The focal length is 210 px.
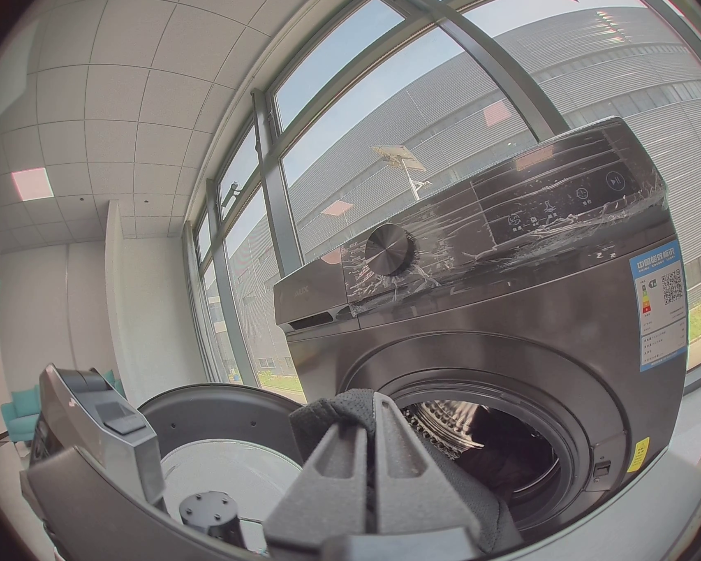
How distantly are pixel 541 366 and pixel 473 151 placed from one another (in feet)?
2.96

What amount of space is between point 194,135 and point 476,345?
278.7 cm

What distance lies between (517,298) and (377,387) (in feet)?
0.73

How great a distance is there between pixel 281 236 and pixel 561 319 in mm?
1424

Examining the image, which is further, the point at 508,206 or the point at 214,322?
the point at 214,322

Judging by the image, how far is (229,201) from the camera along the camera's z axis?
2061 mm

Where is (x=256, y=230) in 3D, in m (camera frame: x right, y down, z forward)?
(-0.852, -0.447, 1.839)

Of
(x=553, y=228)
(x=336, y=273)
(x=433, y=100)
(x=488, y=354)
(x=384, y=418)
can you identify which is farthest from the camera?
(x=433, y=100)

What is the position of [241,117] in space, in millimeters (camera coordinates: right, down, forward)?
(-1149, -1675, 1751)

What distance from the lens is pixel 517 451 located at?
0.28 m

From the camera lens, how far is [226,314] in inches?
87.43

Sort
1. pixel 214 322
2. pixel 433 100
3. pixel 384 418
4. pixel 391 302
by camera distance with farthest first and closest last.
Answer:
pixel 214 322, pixel 433 100, pixel 391 302, pixel 384 418

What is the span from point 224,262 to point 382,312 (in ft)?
8.69

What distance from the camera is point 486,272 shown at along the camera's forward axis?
0.18m

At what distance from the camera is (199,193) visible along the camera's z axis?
2582 mm

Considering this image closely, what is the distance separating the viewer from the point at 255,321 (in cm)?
197.5

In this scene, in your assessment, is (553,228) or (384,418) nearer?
(384,418)

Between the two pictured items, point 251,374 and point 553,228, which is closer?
point 553,228

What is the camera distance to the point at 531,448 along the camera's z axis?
0.27 m

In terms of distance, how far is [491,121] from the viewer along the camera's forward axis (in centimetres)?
64.4

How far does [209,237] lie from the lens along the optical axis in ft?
7.93

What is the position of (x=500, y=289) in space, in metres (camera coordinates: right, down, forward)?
(0.139, 0.008, 0.171)

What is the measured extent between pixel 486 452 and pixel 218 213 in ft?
10.38
